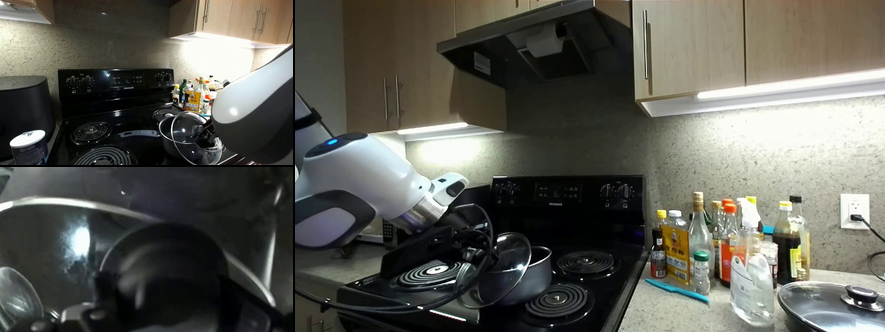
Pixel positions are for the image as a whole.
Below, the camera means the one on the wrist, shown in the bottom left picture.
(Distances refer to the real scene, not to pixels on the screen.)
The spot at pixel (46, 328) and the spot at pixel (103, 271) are 51 mm apart.
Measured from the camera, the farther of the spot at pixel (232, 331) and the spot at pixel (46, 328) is the spot at pixel (232, 331).
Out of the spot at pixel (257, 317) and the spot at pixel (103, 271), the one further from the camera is the spot at pixel (103, 271).
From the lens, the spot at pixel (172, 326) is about 147 mm away.
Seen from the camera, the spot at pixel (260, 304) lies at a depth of 141 mm.
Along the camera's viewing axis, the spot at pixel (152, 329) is 146 mm out.
